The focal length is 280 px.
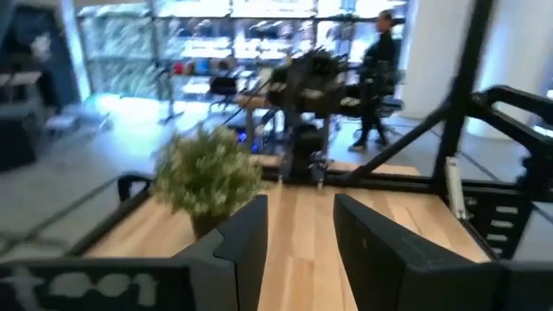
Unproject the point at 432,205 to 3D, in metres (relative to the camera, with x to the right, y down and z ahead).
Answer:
(0.383, 0.117, 0.692)

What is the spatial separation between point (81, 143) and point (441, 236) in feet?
13.07

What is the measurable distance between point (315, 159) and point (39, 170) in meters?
3.09

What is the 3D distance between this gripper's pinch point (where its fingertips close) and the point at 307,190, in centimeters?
64.0

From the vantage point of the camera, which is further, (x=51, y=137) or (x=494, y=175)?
(x=51, y=137)

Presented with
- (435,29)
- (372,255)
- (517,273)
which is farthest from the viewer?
(435,29)

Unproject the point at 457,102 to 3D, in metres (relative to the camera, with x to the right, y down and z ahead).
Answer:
(0.420, -0.132, 0.651)

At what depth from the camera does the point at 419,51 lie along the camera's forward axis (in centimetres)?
377.2

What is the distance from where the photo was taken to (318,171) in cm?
78.0

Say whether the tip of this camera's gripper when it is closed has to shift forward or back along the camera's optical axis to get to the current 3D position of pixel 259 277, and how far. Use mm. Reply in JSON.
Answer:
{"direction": "back", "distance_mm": 26}

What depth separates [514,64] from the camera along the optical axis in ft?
10.67

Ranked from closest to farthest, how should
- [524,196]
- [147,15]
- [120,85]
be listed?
[524,196]
[147,15]
[120,85]

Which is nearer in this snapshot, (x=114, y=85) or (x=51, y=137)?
(x=51, y=137)

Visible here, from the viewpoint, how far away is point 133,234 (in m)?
0.54

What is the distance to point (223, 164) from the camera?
44.0cm

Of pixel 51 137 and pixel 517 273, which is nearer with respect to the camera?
pixel 517 273

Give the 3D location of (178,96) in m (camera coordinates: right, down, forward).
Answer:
(-1.589, -0.986, 4.434)

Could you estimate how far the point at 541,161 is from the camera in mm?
705

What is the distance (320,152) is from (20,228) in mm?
2193

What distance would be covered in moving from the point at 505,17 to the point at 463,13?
1.652 ft

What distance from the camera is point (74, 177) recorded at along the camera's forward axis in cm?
256.6

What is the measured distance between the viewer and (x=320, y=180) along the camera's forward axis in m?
0.76

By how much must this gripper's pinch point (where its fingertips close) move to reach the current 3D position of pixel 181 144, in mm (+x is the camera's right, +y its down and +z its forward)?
(-162, -41, 331)

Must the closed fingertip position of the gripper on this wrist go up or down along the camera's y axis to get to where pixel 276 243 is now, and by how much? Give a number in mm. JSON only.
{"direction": "down", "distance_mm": 143}

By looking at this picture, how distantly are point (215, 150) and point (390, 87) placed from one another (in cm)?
164.6

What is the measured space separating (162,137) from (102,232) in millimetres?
3438

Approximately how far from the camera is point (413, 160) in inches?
110.43
